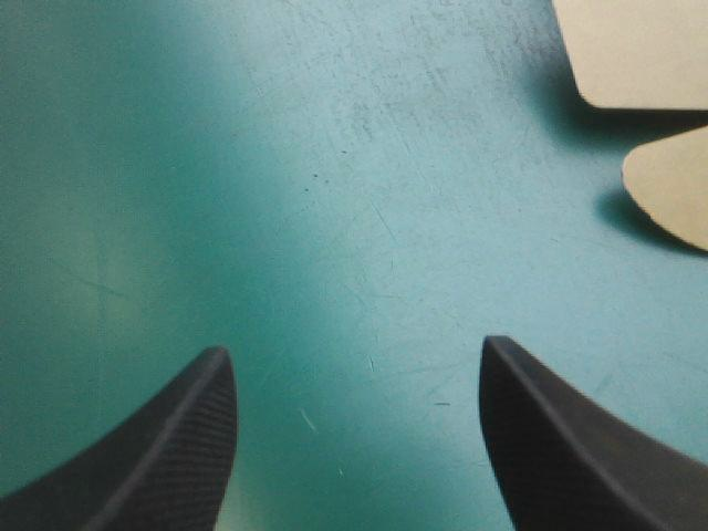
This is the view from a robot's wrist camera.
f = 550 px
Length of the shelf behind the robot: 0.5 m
Work out how much farther the point at 25,43 lies from the camera than the point at 647,50 does. Answer in m. Format: JSON Answer: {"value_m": 0.085}
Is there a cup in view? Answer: No, there isn't.
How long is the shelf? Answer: The shelf is 0.5 m long.
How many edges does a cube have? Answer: Twelve edges
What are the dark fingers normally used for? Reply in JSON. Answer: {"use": "gripping objects"}
distance from camera to the point at 29,153, in m? Format: JSON Answer: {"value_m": 0.459}
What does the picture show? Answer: Two dark gripper fingers reach over a scratched teal surface, with two flat tan pieces partly in view at the right.
Find the distance between the point at 487,316 and the camera. Answer in m. Format: JSON Answer: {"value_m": 0.365}
